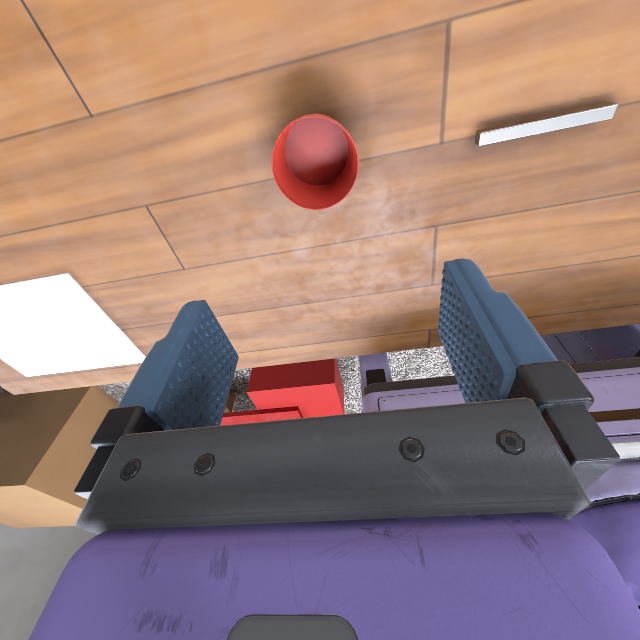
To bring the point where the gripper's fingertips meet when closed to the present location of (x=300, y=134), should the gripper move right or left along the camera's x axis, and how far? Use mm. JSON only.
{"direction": "left", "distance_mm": 24}

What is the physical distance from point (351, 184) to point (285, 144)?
0.091m

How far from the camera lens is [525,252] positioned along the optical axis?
0.429 m

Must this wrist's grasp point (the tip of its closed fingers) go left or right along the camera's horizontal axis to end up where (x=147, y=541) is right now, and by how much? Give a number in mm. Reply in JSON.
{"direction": "left", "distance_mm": 35}

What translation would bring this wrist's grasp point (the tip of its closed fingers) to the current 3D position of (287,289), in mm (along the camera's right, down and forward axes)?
(-55, -47, 352)

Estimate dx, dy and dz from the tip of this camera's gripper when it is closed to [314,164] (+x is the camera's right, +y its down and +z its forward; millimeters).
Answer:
(-9, -180, 222)

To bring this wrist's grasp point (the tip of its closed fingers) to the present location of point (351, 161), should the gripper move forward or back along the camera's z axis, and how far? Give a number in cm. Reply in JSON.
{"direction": "forward", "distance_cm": 19.9}

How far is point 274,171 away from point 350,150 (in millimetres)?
87

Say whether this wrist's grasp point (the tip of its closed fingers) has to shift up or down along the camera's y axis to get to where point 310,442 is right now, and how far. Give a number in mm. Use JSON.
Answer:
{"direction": "down", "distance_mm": 28}

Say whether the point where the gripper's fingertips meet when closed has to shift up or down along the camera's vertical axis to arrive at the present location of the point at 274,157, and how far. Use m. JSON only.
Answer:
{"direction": "up", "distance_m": 0.164}

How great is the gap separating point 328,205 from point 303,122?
0.090 meters

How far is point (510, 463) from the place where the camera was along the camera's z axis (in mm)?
53

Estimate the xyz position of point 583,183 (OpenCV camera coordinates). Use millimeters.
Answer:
(317, -164, 364)

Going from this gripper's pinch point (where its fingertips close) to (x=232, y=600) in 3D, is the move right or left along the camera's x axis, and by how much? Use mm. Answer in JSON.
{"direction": "left", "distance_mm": 16}

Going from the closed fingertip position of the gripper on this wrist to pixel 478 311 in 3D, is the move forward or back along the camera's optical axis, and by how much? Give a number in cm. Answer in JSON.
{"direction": "back", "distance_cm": 4.1}

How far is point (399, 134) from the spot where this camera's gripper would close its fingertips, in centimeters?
29.8

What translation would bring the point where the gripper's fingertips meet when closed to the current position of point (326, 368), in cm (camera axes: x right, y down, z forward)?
(3.2, 26.3, 149.5)

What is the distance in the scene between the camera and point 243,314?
522mm

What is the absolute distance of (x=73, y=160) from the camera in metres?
0.358

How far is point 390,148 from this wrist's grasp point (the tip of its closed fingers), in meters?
0.296
